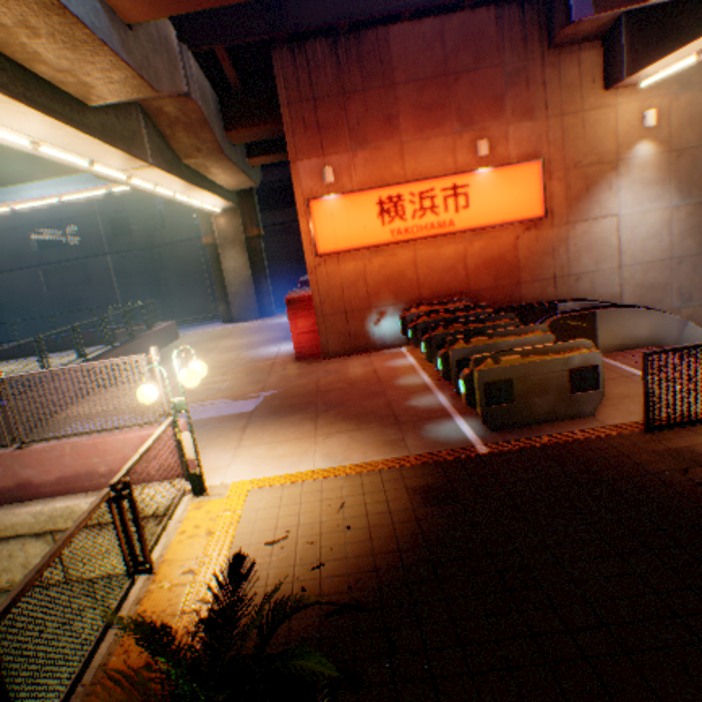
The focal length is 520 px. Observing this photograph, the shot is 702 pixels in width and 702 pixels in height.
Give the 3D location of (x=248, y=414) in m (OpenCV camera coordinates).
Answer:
(-2.33, 1.45, 11.51)

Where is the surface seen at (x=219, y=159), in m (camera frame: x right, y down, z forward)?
(-4.56, -6.52, 17.82)

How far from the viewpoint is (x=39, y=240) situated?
39.1 meters

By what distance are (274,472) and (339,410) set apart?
2.88 meters

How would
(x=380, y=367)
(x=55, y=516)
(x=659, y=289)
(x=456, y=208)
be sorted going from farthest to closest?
(x=659, y=289), (x=456, y=208), (x=380, y=367), (x=55, y=516)

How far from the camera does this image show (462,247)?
1578cm

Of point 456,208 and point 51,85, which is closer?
point 51,85

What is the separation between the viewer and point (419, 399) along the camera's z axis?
1075cm

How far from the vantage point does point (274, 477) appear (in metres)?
7.95

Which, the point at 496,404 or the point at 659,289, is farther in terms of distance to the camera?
the point at 659,289

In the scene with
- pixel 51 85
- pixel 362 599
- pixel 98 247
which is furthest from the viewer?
pixel 98 247

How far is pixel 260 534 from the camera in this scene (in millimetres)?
6362

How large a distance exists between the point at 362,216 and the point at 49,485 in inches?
422

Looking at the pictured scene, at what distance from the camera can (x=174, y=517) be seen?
729 cm

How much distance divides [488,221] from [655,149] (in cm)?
505

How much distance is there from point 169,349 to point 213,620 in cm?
2136

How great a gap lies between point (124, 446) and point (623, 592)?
277 inches

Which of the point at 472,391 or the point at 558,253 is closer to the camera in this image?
the point at 472,391

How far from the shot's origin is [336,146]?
15041mm

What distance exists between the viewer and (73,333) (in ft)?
55.6

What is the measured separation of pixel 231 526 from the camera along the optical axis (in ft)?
21.8

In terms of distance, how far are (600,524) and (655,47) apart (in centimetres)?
1217

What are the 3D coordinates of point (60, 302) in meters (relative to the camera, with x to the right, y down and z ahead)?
(-22.73, -3.70, 39.31)
